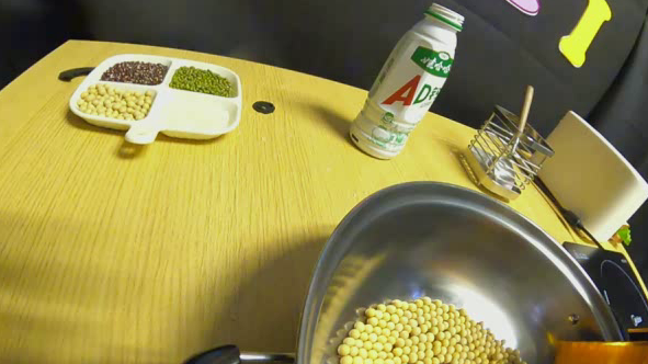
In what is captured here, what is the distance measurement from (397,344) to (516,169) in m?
0.37

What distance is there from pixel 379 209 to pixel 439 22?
0.804 feet

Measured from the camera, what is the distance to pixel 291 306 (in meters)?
0.20

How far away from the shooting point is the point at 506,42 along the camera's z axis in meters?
0.68

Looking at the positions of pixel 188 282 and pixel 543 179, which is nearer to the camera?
pixel 188 282

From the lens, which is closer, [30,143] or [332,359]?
[332,359]

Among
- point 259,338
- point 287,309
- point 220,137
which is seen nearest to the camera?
point 259,338

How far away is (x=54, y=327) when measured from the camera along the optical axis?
4.72 inches

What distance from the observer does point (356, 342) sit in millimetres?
190

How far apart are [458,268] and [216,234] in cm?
18.4

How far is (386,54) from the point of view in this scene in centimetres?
65.1

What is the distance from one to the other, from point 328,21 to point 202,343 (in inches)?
23.83

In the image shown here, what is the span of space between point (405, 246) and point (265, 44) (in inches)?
19.65

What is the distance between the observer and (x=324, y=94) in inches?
19.87

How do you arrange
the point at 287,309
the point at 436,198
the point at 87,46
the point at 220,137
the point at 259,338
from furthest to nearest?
1. the point at 87,46
2. the point at 220,137
3. the point at 436,198
4. the point at 287,309
5. the point at 259,338

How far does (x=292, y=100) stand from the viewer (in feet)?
1.46

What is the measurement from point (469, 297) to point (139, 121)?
0.31 meters

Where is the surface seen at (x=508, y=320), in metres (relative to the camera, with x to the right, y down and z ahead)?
(0.161, 0.122, 0.245)

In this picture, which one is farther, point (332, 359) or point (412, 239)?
point (412, 239)

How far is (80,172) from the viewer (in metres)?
0.21

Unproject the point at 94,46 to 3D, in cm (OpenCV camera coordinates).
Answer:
(-32.0, -24.3, 40.3)

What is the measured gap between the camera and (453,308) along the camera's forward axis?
0.24m

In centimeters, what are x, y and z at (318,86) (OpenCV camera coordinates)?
(-0.4, -16.9, 52.9)
